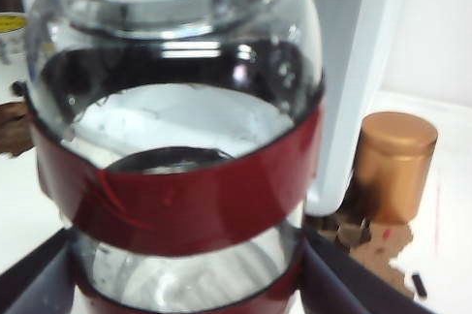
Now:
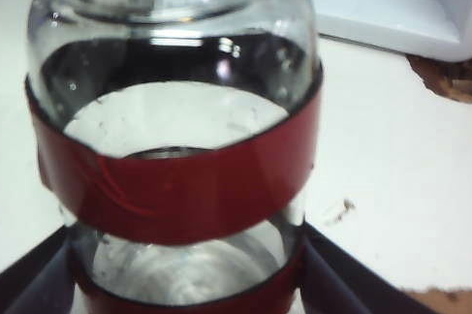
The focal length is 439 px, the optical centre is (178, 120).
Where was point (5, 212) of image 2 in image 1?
out of view
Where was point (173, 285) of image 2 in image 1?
moved
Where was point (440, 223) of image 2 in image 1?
out of view
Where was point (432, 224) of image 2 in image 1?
out of view
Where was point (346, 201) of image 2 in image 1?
out of view
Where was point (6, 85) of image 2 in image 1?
out of view
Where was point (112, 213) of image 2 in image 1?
on the gripper
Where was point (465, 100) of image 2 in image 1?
hidden
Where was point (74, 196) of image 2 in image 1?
on the gripper
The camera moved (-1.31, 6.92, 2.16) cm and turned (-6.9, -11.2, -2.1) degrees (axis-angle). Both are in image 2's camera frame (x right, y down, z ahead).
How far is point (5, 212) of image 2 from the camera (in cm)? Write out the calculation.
Same point in image 1: out of view, so can't triangulate
Estimated depth ≈ 20.1 cm
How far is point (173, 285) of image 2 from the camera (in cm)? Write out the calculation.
Same point in image 1: it moved, so can't triangulate
Estimated depth ≈ 8.0 cm
